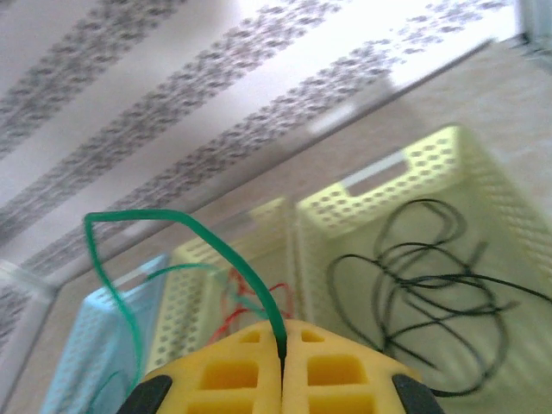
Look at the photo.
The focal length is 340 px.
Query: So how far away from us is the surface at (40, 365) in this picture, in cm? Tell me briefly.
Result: In camera coordinates, the surface at (40, 365) has a depth of 71.9 cm.
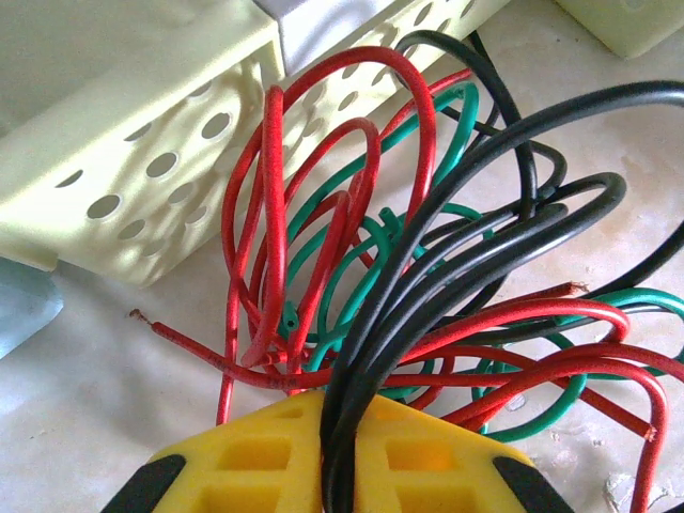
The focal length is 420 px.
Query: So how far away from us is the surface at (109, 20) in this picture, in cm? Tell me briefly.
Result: In camera coordinates, the surface at (109, 20) has a depth of 16.4 cm.
